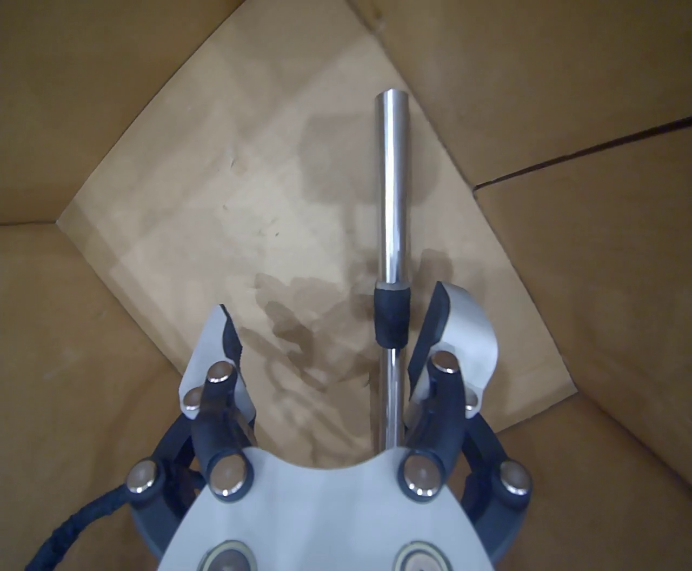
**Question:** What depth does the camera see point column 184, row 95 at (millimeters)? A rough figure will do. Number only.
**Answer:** 144

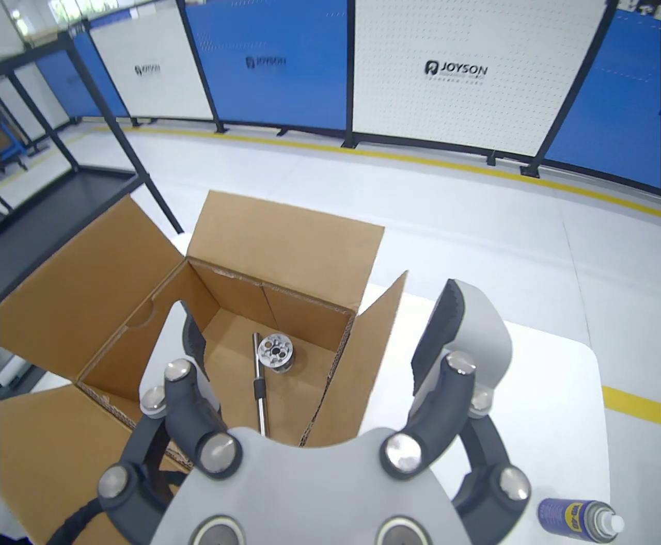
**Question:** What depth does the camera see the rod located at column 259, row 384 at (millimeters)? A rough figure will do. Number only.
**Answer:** 416

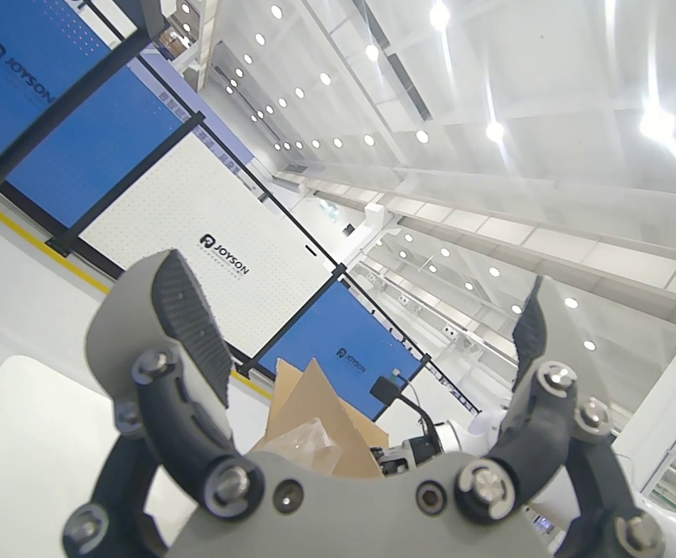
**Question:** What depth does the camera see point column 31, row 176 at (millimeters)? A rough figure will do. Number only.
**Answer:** 1920

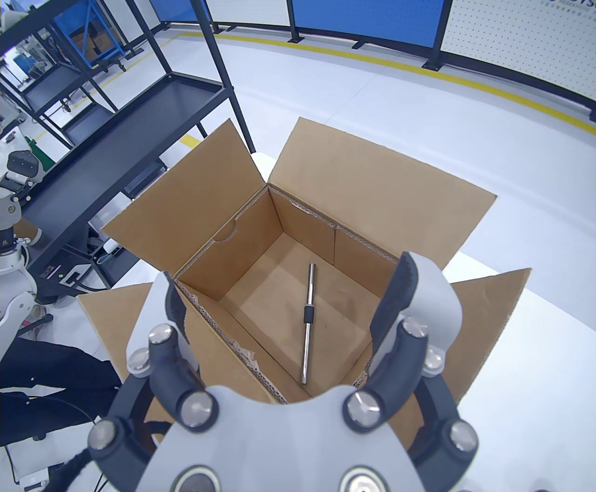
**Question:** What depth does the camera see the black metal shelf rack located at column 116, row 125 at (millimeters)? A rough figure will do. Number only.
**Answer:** 754

